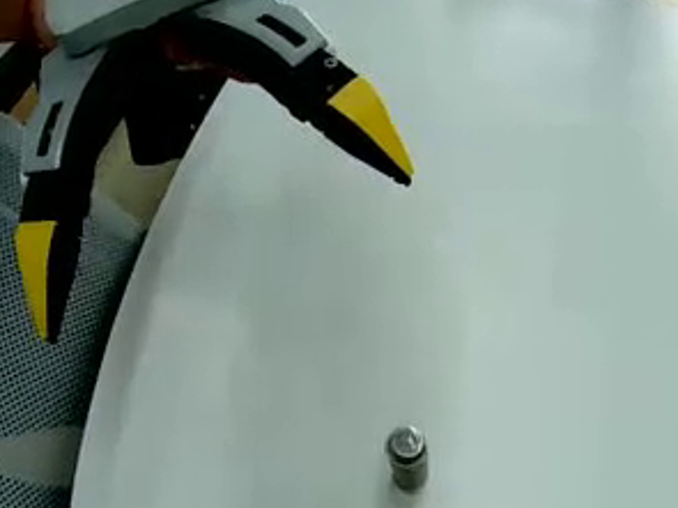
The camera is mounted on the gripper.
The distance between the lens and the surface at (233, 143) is 37.6 cm.
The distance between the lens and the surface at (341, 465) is 21.5 cm.
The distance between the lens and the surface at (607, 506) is 18.1 cm.
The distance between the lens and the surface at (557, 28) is 45.6 cm.
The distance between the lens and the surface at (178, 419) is 24.2 cm.
